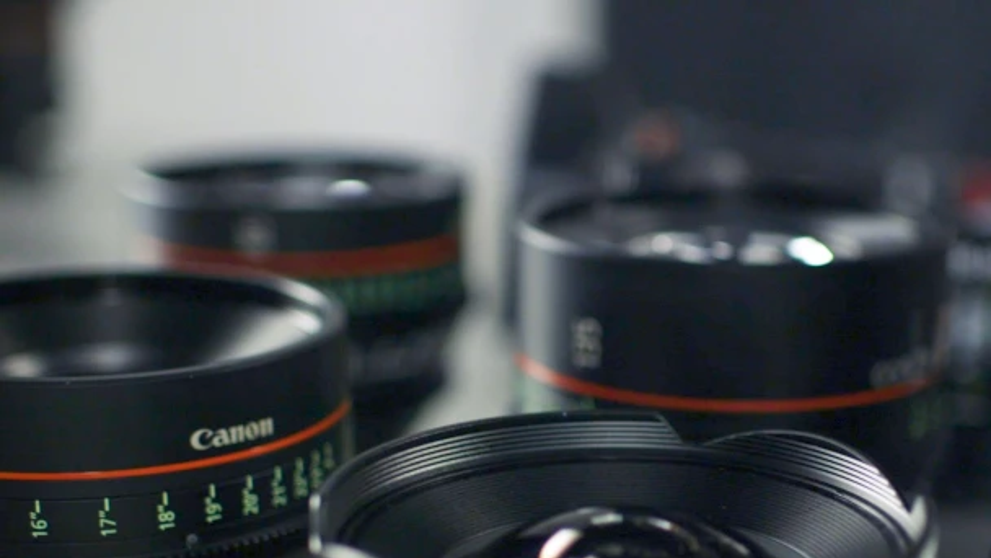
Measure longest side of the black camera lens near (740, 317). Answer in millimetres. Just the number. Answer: 110
